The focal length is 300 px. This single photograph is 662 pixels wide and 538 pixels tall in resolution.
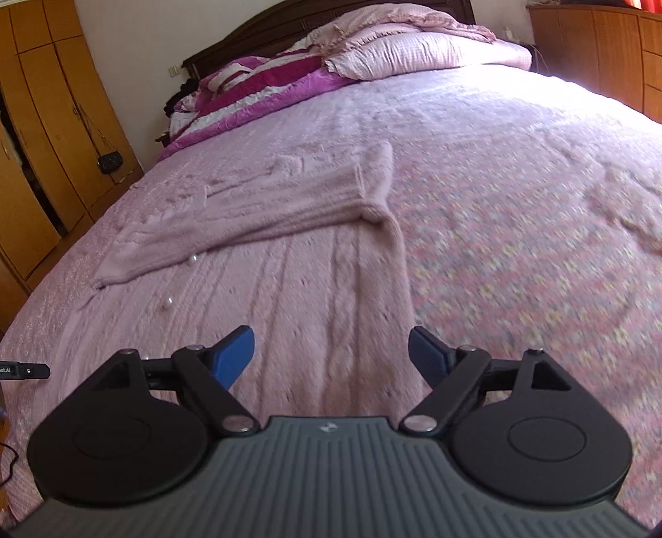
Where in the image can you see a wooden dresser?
(599, 45)

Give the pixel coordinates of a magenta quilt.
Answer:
[289,78]

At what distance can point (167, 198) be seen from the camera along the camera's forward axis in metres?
0.637

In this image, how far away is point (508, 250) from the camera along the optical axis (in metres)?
0.206

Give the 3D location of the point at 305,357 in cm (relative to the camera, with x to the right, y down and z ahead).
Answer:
(-1.6, 6.4, 19.6)

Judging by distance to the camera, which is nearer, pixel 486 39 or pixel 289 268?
pixel 289 268

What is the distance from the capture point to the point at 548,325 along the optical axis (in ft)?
0.482

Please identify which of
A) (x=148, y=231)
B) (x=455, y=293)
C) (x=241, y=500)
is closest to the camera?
(x=241, y=500)

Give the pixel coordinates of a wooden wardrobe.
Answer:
[45, 137]

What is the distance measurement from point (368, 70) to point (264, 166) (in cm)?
83.8

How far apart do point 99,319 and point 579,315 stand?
0.466 m

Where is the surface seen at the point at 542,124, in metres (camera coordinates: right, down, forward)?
(0.345, -0.220, 0.380)

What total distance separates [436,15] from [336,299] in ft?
4.788

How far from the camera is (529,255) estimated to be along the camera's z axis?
19.4 centimetres

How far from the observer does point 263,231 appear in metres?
0.316

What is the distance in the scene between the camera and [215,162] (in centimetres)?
74.8

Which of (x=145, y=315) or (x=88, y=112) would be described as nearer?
(x=145, y=315)

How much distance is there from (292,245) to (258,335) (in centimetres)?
10.2

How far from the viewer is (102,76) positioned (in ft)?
5.962

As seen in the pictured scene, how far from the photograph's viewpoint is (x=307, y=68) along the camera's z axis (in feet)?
4.656
